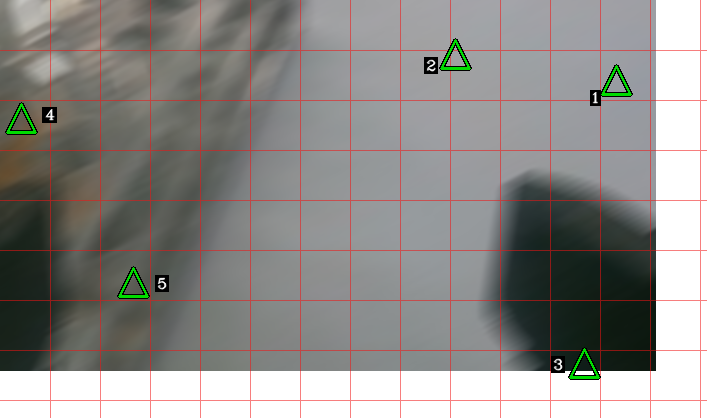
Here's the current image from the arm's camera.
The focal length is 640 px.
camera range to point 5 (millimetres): 159
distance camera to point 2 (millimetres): 312
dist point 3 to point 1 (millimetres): 241
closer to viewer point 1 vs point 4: point 4
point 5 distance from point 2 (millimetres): 206
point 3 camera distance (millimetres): 89
